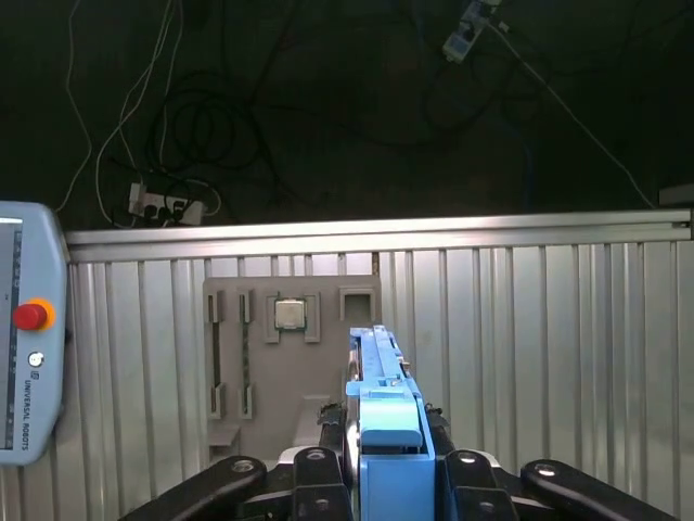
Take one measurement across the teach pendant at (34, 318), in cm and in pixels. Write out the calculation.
True size ≈ 28.8 cm
Edges: (34, 203), (34, 460)
Size in the image = 460 − 203 = 257 px
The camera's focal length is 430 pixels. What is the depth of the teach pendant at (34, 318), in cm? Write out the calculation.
Distance from the camera = focal length × true size ÷ size in the image = 430 × 28.8 ÷ 257 = 48.2 cm
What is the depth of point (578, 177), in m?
1.315
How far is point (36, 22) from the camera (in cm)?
134.7
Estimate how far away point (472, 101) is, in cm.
130.6
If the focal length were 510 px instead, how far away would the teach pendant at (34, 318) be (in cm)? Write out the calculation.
Distance from the camera = focal length × true size ÷ size in the image = 510 × 28.8 ÷ 257 = 57.2 cm
